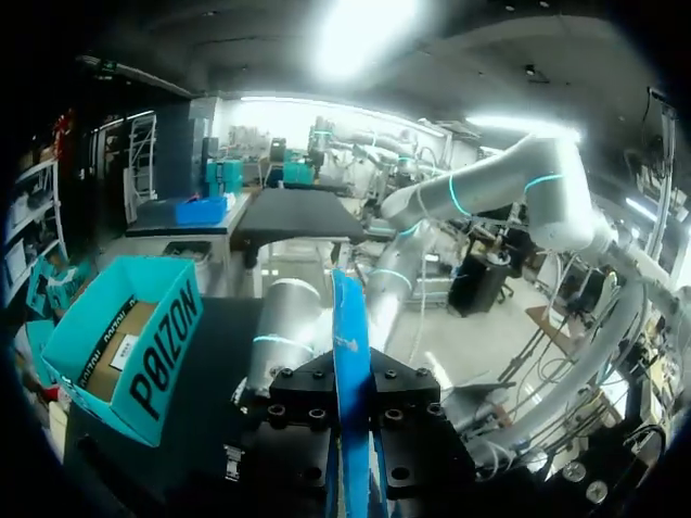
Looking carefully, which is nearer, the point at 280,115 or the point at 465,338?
the point at 465,338

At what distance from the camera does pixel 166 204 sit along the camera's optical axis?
109.4 centimetres

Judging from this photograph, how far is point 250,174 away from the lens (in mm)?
3874

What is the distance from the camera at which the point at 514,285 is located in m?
2.733

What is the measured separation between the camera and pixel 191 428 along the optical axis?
0.249 meters

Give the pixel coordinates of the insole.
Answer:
(347,369)

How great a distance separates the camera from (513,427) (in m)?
0.564

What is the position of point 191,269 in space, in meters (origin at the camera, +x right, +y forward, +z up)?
(-0.367, 0.456, -0.022)

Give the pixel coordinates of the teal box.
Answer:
[129, 337]

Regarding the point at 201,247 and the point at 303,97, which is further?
the point at 303,97

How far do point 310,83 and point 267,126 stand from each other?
1.177m

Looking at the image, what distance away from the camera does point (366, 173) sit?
3.691 m

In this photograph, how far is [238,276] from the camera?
1377 mm

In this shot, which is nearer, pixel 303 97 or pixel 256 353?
pixel 256 353

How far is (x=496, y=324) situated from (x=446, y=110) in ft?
13.831

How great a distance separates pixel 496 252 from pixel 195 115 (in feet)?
9.287

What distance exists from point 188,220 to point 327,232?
835 millimetres

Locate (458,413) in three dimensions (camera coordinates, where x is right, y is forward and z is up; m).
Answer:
(0.491, 0.747, -0.673)

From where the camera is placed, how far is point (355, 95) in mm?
3630
